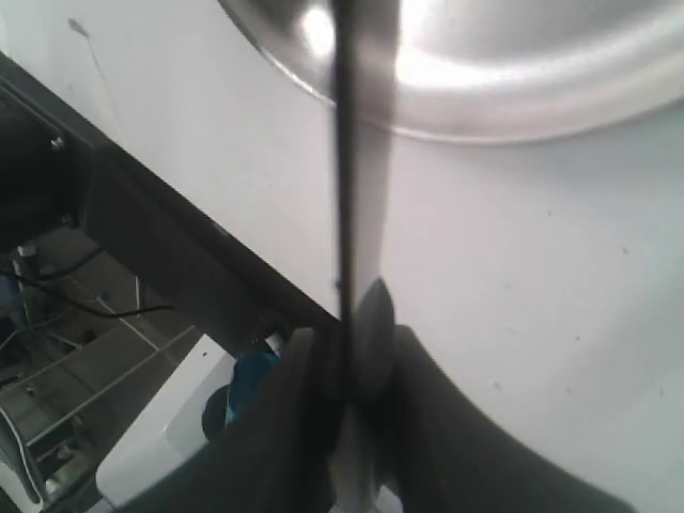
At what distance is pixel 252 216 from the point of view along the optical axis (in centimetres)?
30.3

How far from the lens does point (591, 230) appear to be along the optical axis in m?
0.189

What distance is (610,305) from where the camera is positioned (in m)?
0.197

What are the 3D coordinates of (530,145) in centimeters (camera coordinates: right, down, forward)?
(6.8, -3.1, 18.9)

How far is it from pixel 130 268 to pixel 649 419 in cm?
37.8

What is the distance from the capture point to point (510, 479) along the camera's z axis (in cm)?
6.2

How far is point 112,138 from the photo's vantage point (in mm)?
359

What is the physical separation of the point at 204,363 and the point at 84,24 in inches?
15.35

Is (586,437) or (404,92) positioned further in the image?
(586,437)

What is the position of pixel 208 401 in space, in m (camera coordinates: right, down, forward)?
(-0.141, 0.179, 0.565)

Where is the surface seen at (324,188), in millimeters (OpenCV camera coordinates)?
(-8, -22, 259)

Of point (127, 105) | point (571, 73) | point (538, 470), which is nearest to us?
point (538, 470)

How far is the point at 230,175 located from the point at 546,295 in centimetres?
18.0

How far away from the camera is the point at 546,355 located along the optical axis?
224 mm

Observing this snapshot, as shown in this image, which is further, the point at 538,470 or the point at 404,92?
the point at 404,92

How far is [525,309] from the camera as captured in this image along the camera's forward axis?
22.0cm

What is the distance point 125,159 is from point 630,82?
0.307 metres

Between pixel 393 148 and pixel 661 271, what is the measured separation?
10.9cm

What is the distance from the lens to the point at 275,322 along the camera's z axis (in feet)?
1.588

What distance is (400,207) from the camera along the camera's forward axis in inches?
9.29

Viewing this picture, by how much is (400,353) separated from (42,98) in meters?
0.374

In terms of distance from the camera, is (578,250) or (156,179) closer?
(578,250)

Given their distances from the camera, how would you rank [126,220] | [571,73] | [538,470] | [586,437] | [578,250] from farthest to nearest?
[126,220] > [586,437] > [578,250] > [571,73] > [538,470]
